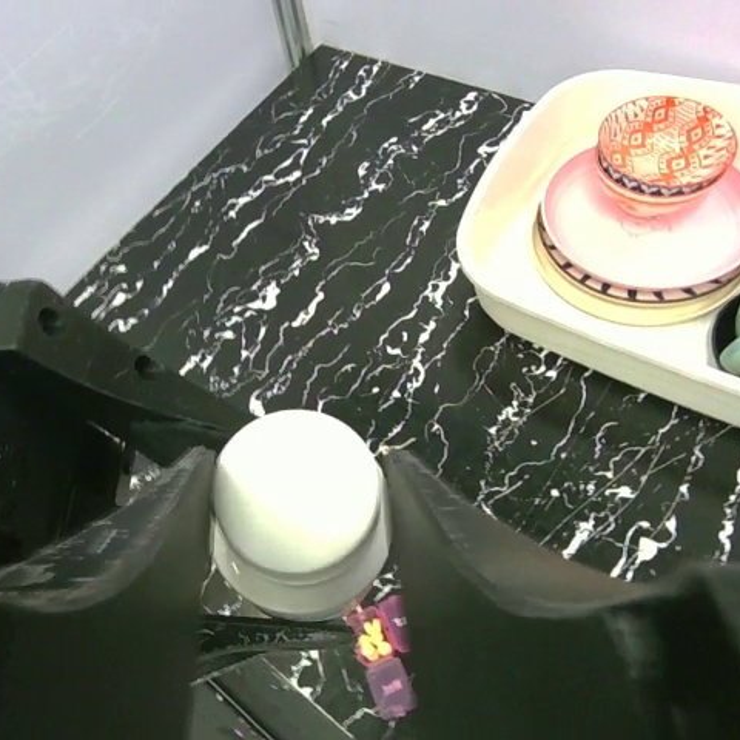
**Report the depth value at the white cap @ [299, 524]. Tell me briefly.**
5.3 inches, roughly.

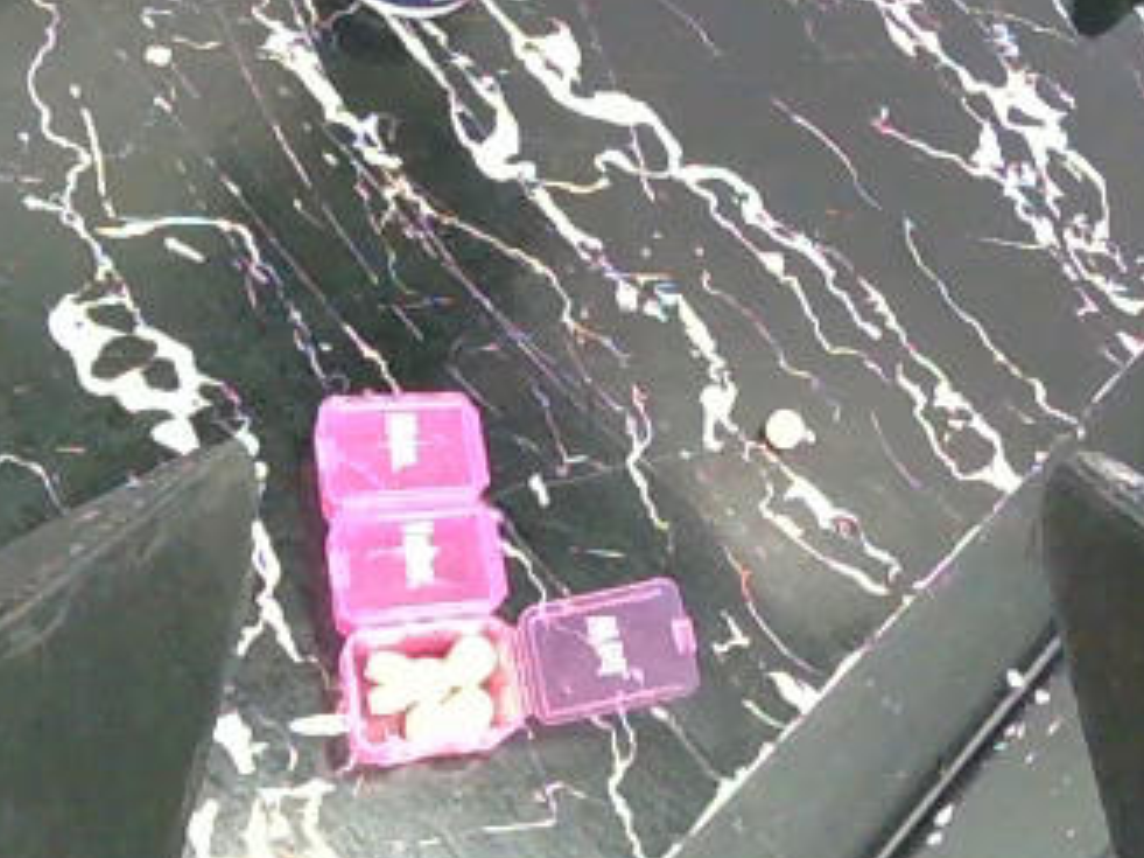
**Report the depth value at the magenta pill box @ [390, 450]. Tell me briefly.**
13.0 inches, roughly.

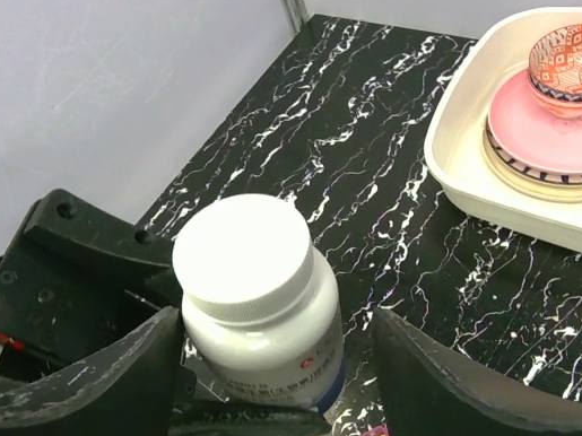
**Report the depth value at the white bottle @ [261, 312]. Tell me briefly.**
4.7 inches, roughly.

